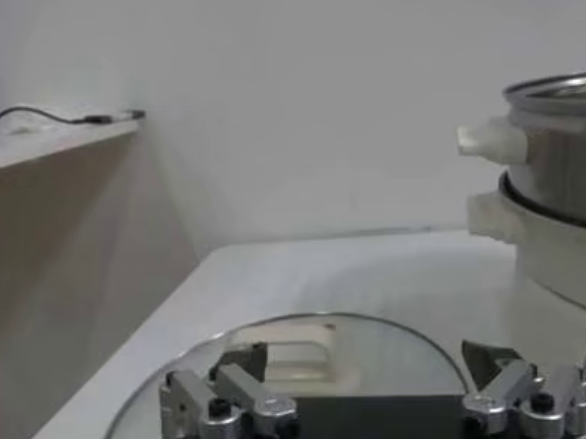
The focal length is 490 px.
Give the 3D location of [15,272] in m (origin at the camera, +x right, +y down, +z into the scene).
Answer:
(-0.485, 0.095, 0.899)

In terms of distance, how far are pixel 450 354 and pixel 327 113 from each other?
40.0 cm

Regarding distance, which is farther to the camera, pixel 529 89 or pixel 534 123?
pixel 529 89

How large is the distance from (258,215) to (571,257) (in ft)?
1.75

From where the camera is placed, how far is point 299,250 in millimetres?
723

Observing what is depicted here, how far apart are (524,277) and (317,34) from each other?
0.46 meters

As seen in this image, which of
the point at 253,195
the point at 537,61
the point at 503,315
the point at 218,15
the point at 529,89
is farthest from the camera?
the point at 253,195

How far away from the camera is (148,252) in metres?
0.83

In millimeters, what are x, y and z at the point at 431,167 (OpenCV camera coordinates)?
(200, -74, 689)

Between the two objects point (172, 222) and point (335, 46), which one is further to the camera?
point (172, 222)

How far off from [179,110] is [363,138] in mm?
276

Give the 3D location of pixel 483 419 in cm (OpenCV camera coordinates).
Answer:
(6.0, 6.3, 14.7)

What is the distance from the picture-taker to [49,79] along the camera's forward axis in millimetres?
779

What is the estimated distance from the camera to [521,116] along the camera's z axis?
1.040ft

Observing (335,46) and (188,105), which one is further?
(188,105)

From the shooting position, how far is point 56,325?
3.017ft

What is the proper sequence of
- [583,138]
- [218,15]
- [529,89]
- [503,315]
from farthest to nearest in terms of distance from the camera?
[218,15] → [503,315] → [529,89] → [583,138]

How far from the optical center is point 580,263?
28.6cm

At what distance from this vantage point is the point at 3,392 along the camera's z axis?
100.0cm

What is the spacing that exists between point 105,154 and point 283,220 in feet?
0.97

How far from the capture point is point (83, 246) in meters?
0.85

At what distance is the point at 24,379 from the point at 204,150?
607mm

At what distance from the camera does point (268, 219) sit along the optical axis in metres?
0.77
